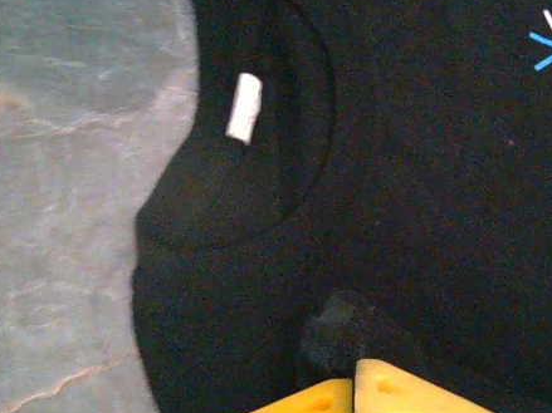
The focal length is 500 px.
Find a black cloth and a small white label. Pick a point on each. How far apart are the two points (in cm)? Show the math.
Black cloth: pixel (550, 227), depth: about 29.1 cm
Small white label: pixel (245, 111), depth: about 25.0 cm
Gap in the image plane: about 18.2 cm
Depth gap = 29.1 - 25.0 = 4.1 cm
Straight-line distance = sqrt(gap in the image plane^2 + depth gap^2) = sqrt(18.2^2 + 4.1^2) = 18.7 cm
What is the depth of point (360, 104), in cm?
26.8
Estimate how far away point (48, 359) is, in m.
0.222
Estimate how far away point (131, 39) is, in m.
0.243
